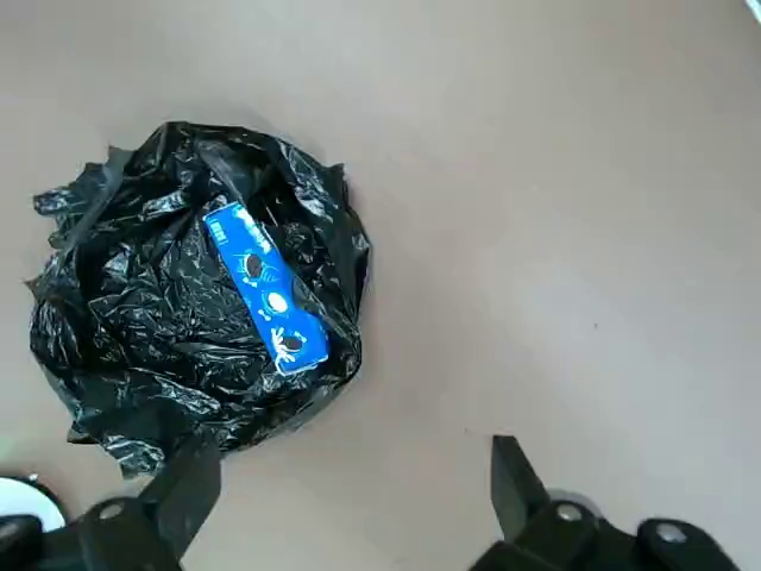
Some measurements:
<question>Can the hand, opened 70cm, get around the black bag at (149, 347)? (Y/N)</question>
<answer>Y</answer>
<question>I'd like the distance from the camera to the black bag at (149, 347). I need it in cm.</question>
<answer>51.9cm</answer>
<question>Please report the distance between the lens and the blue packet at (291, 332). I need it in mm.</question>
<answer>456mm</answer>
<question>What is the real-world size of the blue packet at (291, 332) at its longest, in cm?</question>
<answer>17.6cm</answer>
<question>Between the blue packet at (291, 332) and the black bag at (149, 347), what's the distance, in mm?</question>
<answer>187mm</answer>
